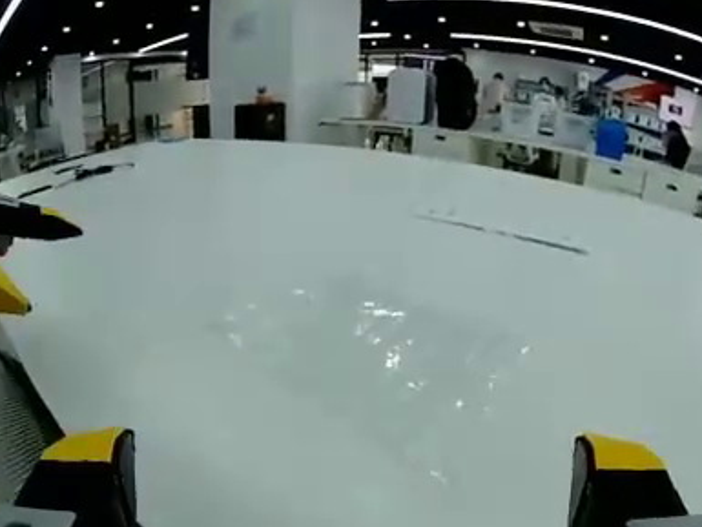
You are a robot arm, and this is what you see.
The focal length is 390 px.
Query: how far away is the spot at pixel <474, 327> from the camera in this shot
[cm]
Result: Around 34.6 centimeters.
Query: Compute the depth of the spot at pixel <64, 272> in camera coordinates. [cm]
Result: Looks like 41.7 centimeters.
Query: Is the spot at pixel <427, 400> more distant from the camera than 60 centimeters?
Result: No.
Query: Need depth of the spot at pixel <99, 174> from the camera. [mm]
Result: It's about 1019 millimeters away.
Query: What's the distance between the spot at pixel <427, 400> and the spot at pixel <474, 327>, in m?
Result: It's about 0.111 meters.
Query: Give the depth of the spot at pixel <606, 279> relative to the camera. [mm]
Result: 436 millimeters from the camera.
